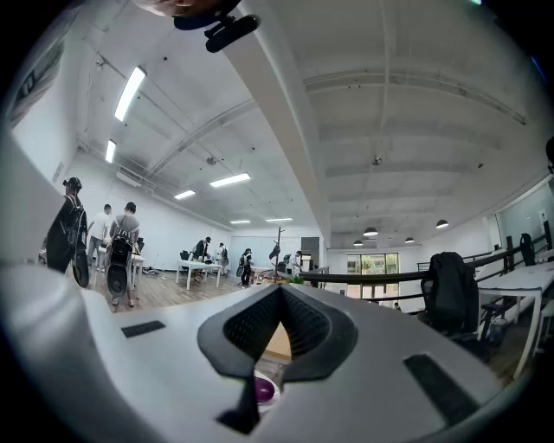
Question: Which of the two, the surface at (261, 259) or the surface at (251, 131), is further from the camera?
Answer: the surface at (261, 259)

Question: Distance of the surface at (345, 144) from camera < 1.3 metres?
Answer: no

Question: Need to know if the surface at (204, 198) is further from the camera than the surface at (241, 119).
Answer: yes

